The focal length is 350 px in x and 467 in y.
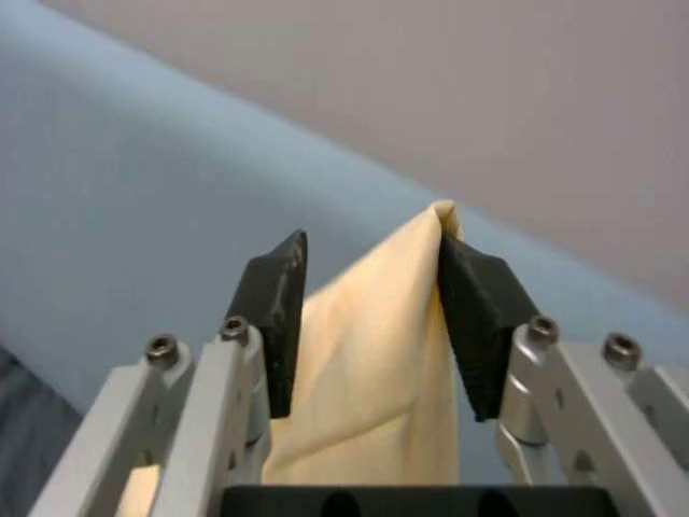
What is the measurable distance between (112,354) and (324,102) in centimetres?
38.8

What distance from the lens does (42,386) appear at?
0.522 meters

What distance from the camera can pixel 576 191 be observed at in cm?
37.6

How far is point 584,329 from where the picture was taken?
298 millimetres

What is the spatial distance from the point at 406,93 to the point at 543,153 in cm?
16.0

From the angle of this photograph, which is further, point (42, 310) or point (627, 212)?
point (42, 310)

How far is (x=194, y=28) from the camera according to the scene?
0.491 m

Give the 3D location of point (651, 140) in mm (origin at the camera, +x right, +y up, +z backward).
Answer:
(307, 86, -341)

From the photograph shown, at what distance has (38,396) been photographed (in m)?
0.505

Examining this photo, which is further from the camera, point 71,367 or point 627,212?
point 71,367

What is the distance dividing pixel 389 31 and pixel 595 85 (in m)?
0.219

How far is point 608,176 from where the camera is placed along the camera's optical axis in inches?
14.26

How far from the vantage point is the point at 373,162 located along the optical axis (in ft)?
1.473

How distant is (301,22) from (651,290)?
0.462 metres

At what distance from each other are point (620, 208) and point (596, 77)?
106mm

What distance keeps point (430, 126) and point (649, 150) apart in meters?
0.216

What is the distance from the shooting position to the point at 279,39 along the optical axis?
0.453m

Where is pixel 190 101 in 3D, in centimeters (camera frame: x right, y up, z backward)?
(-17.1, 13.3, -39.9)

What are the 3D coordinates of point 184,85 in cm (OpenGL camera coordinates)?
(-18.3, 15.2, -41.1)

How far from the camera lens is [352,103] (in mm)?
441
